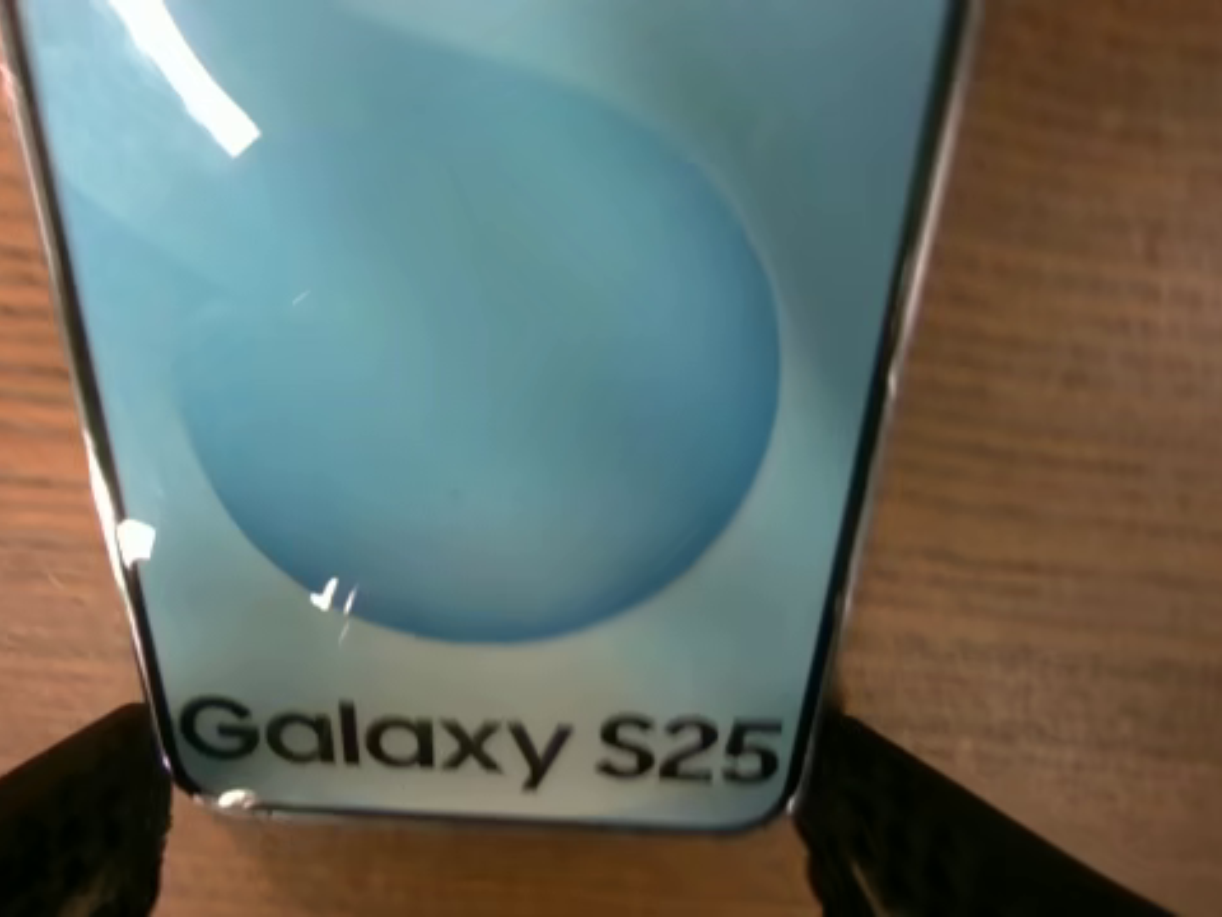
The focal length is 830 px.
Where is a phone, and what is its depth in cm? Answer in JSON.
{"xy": [487, 245], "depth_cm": 6.6}
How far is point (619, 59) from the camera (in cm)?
6.1
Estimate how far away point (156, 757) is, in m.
0.092
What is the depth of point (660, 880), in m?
0.106
